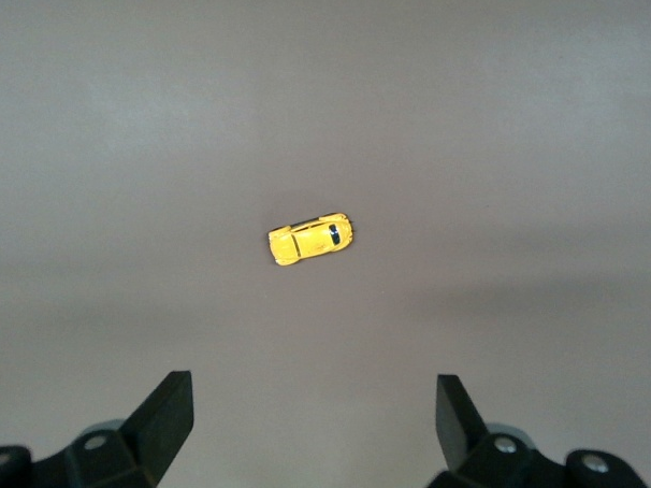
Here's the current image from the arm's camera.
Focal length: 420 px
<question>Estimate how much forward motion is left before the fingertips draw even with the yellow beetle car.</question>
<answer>0.346 m</answer>
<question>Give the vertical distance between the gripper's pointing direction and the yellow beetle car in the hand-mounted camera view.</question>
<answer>0.016 m up</answer>
